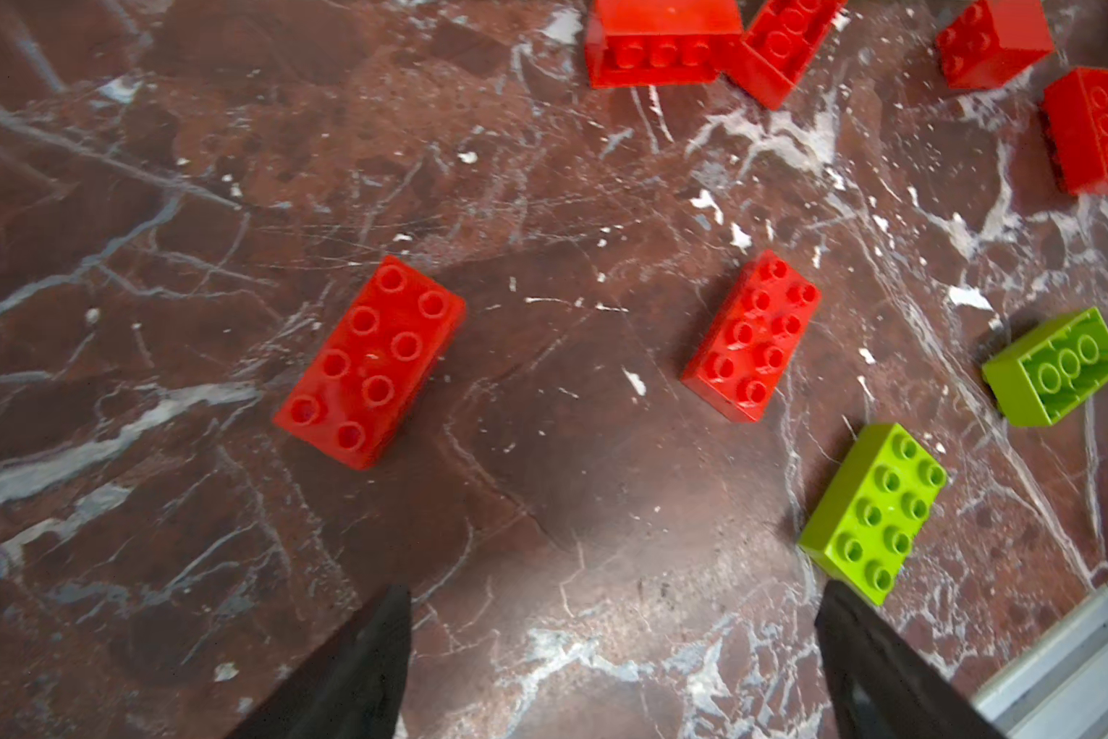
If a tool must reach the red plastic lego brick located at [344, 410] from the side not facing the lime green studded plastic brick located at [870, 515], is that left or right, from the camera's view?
left
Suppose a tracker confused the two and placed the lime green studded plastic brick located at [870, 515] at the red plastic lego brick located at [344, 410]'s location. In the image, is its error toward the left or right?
left
